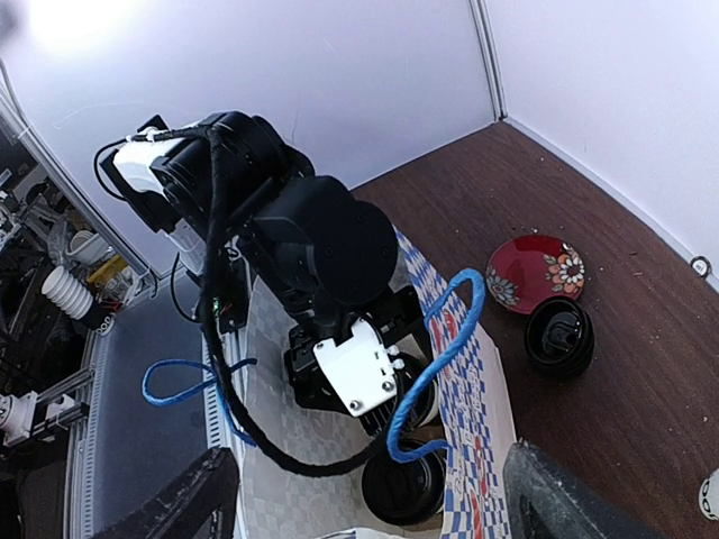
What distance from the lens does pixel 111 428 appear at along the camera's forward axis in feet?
2.089

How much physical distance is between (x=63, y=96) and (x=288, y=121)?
1.680 ft

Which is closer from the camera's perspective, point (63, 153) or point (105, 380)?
point (63, 153)

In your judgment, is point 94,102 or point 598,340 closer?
point 598,340

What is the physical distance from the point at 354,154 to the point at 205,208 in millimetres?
709

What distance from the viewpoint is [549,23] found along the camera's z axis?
0.548 metres

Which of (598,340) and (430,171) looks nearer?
(598,340)

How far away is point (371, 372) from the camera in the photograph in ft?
0.819

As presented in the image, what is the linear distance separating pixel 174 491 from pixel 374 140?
885 millimetres

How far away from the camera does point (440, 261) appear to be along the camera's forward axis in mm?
644

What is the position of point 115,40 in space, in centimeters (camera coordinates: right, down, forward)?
(-49.3, -44.6, 54.7)

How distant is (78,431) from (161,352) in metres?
0.318

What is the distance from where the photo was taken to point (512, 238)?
0.622 metres

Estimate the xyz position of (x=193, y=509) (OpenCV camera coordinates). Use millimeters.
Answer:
(-36, 51, 64)

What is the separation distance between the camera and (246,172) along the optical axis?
0.754 ft

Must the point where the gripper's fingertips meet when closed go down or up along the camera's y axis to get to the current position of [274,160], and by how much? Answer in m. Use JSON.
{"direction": "up", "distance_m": 0.125}

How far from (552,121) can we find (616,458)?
0.673 meters

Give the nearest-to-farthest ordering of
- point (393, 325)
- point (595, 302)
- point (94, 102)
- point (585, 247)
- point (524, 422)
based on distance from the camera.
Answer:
point (393, 325)
point (524, 422)
point (595, 302)
point (585, 247)
point (94, 102)

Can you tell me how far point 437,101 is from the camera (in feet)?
2.801

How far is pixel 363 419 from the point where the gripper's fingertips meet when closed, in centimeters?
15.7

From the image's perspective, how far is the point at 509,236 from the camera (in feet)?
2.054

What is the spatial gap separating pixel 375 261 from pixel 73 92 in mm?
797

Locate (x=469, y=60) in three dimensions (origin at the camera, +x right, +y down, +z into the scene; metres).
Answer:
(0.251, -0.499, 0.805)

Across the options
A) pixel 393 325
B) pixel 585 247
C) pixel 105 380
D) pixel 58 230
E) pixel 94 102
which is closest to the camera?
pixel 393 325

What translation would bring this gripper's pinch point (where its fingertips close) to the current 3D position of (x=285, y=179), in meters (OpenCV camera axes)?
(-0.056, -0.114, 0.160)

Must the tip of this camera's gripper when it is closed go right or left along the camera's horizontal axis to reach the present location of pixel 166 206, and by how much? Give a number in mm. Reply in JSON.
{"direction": "left", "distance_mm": 243}

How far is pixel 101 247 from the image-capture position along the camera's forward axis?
2.985ft
